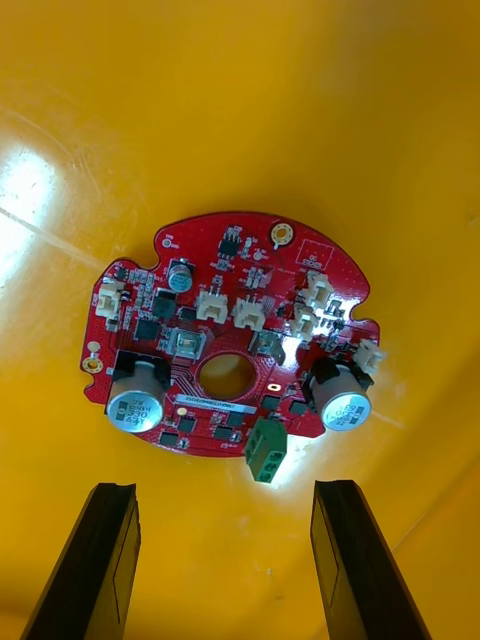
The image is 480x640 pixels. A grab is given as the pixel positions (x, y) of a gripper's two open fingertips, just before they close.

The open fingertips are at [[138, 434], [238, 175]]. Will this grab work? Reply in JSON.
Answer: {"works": true}

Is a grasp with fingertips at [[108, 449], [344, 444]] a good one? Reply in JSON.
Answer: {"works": true}

